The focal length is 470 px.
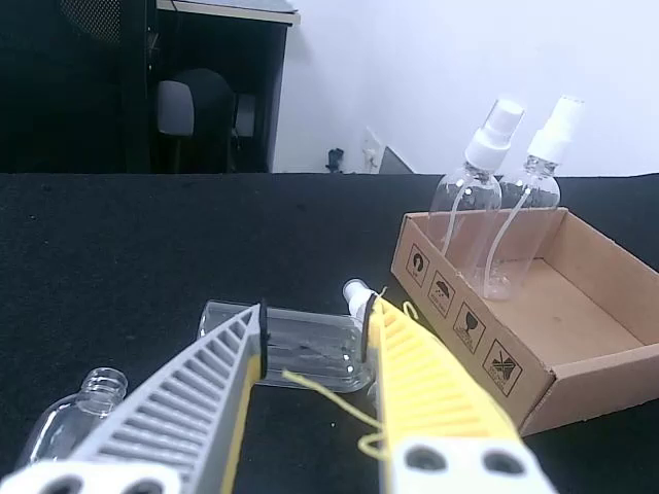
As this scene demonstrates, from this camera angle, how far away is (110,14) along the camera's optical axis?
59.8cm

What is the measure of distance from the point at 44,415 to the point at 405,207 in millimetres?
336

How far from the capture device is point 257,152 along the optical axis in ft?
5.914

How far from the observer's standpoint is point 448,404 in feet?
0.306

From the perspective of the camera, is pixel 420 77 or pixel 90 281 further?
pixel 420 77

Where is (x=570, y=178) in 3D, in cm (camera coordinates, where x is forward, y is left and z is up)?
(57.8, -31.2, 7.8)

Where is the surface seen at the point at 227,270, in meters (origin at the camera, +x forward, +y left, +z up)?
(0.338, 0.065, -0.020)

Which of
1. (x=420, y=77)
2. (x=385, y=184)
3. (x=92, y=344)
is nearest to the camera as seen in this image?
(x=92, y=344)

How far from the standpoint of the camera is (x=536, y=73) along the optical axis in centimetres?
87.2

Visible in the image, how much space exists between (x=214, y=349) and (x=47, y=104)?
0.667 metres

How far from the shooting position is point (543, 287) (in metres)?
0.374

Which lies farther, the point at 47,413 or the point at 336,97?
the point at 336,97

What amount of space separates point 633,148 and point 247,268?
67.4cm

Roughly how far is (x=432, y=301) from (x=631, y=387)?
0.120 m

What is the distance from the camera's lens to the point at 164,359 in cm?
26.5

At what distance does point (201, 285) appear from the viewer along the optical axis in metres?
0.320

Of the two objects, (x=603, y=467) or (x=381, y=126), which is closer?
(x=603, y=467)

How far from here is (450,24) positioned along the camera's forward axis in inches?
42.75

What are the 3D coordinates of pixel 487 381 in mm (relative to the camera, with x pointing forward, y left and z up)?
(273, -99, -81)

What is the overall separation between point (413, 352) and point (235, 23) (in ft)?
5.053

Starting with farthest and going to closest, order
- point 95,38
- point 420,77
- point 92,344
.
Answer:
point 420,77
point 95,38
point 92,344

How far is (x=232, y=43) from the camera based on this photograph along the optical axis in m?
1.492

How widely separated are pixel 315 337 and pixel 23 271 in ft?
0.642
